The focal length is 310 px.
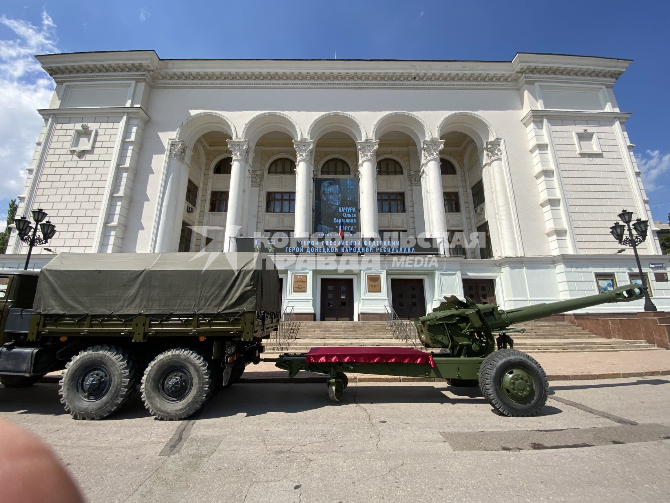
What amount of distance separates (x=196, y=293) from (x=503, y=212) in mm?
18662

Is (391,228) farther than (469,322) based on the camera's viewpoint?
Yes

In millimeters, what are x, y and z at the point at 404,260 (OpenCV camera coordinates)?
(3982, 503, 17484)

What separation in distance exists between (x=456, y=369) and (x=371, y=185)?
15046 millimetres

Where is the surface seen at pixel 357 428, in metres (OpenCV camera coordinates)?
(0.34, 2.67, 4.63)

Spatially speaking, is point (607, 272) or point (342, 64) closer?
point (607, 272)

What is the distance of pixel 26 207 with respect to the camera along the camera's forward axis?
17.6 meters

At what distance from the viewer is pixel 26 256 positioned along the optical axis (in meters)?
16.6

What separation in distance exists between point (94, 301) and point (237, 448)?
390 centimetres

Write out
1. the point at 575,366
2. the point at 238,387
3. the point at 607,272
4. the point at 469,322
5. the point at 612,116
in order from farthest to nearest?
the point at 612,116 > the point at 607,272 > the point at 575,366 > the point at 238,387 > the point at 469,322

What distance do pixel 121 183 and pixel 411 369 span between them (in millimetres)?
20013

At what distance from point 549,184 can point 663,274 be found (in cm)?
734

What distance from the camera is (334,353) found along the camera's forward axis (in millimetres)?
5816

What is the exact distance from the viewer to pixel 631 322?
13.3 m

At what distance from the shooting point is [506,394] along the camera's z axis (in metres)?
5.25

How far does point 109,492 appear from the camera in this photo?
9.99 ft

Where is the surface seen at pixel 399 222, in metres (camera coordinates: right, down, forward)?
(4.89, -2.18, 23.16)

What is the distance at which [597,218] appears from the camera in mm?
17797

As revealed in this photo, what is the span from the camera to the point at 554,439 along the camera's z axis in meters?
4.25

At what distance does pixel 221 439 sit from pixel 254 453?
75cm

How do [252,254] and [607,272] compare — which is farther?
[607,272]

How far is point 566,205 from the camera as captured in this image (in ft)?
58.8

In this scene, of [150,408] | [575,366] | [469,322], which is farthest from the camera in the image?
[575,366]
